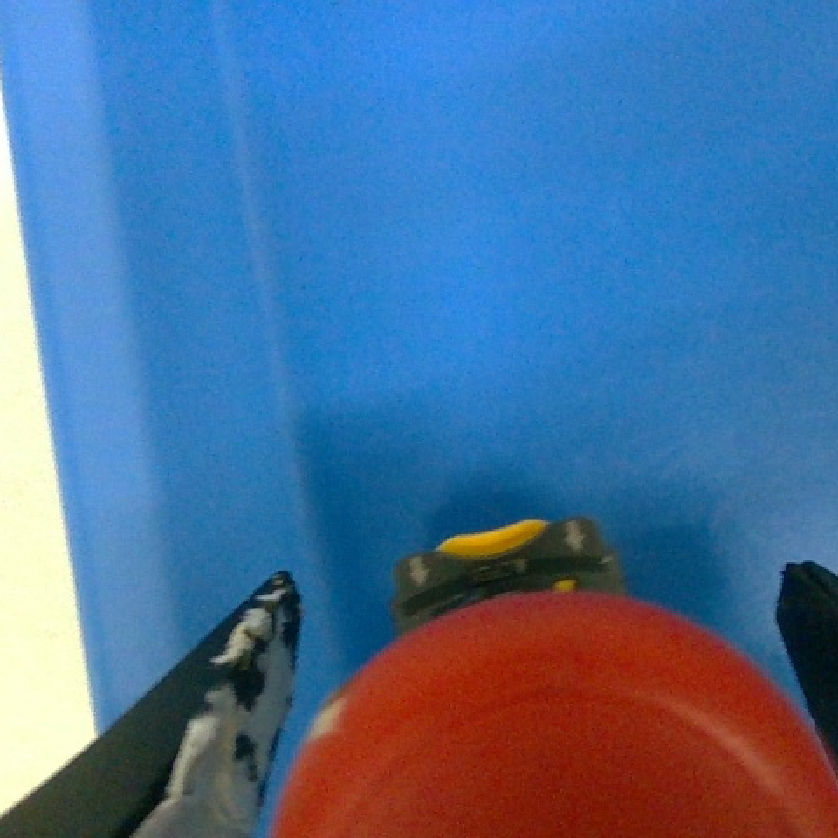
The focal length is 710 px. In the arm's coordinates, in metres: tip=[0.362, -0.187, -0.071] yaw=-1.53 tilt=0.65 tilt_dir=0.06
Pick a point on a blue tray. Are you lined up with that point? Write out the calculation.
Blue tray: pixel (606, 262)
Spot straight below the gripper: (542, 595)
Error right in the picture ≈ 0.013 m
Error up in the picture ≈ 0.053 m
Picture right, in the arm's axes = (cos(yaw), sin(yaw)) = (cos(-1.53), sin(-1.53)) = (0.041, -0.999)
Picture up, in the arm's axes = (-sin(yaw), cos(yaw)) = (0.999, 0.041)
Move = error right * picture right + error up * picture up = 0.013 * (0.041, -0.999) + 0.053 * (0.999, 0.041) = (0.053, -0.011) m
New position = tip + move = (0.362, -0.187) + (0.053, -0.011) = (0.415, -0.198) m
Distance to move = sqrt(0.053^2 + (-0.011)^2) = 0.054 m
Lined up (within 0.02 m)? 0.054 >= 0.02, so no
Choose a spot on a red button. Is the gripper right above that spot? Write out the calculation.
Red button: pixel (563, 723)
Spot straight below the gripper: (542, 595)
Error right in the picture ≈ -0.001 m
Error up in the picture ≈ -0.006 m
Picture right, in the arm's axes = (cos(yaw), sin(yaw)) = (cos(-1.53), sin(-1.53)) = (0.041, -0.999)
Picture up, in the arm's axes = (-sin(yaw), cos(yaw)) = (0.999, 0.041)
Move = error right * picture right + error up * picture up = -0.001 * (0.041, -0.999) + (-0.006) * (0.999, 0.041) = (-0.006, 0.001) m
New position = tip + move = (0.362, -0.187) + (-0.006, 0.001) = (0.356, -0.186) m
Distance to move = sqrt((-0.006)^2 + 0.001^2) = 0.006 m
Lined up (within 0.02 m)? 0.006 < 0.02, so yes
